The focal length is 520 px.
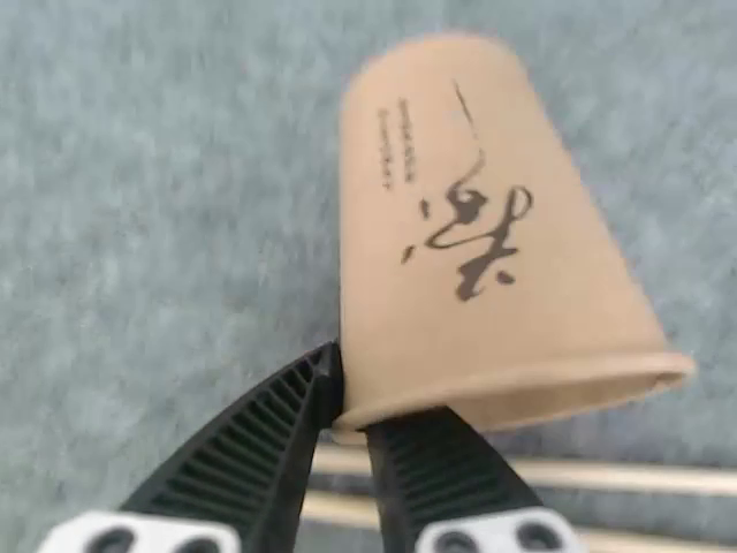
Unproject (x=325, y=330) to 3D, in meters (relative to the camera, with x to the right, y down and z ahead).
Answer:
(-0.016, 0.016, 0.155)

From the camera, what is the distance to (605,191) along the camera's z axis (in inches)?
6.99

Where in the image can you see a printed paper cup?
(484, 230)

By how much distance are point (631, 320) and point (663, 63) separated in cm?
14.9

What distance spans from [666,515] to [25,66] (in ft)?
0.796

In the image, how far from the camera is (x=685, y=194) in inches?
7.08

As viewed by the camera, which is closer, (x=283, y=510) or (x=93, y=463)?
(x=283, y=510)

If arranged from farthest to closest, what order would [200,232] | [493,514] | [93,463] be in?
[200,232] → [93,463] → [493,514]

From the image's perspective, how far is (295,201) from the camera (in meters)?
0.166

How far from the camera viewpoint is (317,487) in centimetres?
14.3

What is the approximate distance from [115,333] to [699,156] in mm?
201

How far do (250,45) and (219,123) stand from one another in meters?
0.033

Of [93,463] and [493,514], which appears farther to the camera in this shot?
[93,463]

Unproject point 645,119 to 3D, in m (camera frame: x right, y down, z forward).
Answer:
(0.095, -0.057, 0.187)

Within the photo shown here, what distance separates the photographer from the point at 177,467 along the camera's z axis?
0.287 ft

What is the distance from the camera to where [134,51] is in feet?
0.577

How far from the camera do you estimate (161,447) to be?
142 mm

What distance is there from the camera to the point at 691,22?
203 millimetres
